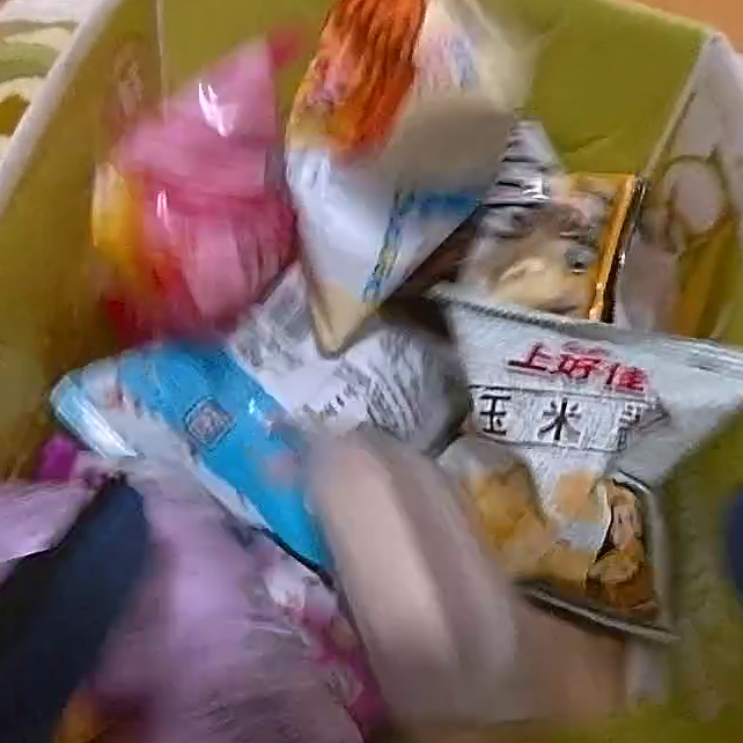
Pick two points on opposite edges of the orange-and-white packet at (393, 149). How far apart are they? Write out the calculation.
Actual span ≈ 7.4 cm
Edges: (306, 70), (467, 217)
Span in the image = √((467 - 306)² + (217 - 70)²) = 218 px
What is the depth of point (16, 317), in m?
0.187
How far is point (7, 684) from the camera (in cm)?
6.3
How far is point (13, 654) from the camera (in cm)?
6.5
